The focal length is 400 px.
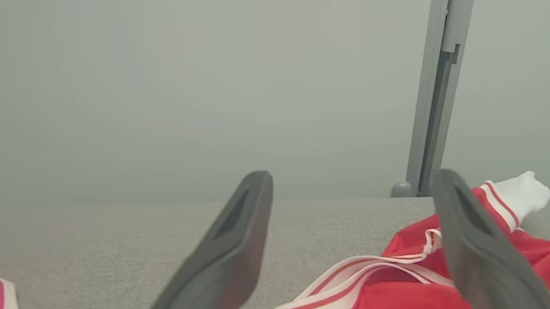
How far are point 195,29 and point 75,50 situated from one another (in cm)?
16.8

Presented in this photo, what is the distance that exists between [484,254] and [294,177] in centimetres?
64.2

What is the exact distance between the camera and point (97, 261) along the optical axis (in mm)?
347

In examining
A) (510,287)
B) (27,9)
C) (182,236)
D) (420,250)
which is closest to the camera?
(510,287)

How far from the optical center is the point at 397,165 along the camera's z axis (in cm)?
71.2

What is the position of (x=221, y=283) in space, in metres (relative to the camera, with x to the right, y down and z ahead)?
(-0.009, 0.024, 0.077)

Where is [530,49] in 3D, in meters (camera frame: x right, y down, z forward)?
(0.443, -0.186, 0.629)

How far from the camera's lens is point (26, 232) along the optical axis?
1.308ft

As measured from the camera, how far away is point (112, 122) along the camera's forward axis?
2.195ft

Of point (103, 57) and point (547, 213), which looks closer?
point (547, 213)

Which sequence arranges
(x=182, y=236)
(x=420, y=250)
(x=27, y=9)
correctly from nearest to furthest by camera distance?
(x=420, y=250)
(x=182, y=236)
(x=27, y=9)

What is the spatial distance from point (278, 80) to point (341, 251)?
1.217ft

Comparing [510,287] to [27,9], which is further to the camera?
[27,9]

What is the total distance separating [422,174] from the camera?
0.737 m

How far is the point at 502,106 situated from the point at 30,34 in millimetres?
751

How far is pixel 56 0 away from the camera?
0.599 metres

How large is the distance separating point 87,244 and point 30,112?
37.6 centimetres

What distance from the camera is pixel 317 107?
66.7 cm

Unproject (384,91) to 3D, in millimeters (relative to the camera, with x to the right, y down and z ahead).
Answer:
(183, -107, 657)

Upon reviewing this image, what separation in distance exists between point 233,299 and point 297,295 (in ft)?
0.727

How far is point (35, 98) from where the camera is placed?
65.2 cm

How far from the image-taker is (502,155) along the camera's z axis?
2.337ft

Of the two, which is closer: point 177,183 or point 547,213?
point 547,213
